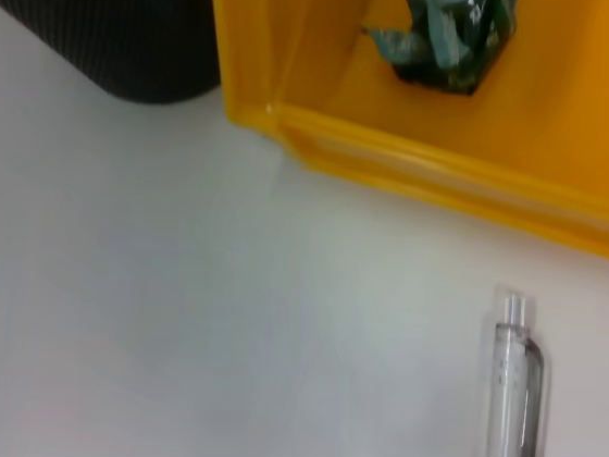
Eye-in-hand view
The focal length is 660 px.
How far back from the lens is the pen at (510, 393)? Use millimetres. 217mm
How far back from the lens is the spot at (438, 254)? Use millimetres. 228mm
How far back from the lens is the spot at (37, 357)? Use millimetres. 244mm
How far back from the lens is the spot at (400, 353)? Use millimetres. 225mm
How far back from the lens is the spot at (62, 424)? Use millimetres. 238mm
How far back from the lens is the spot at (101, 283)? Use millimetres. 245mm
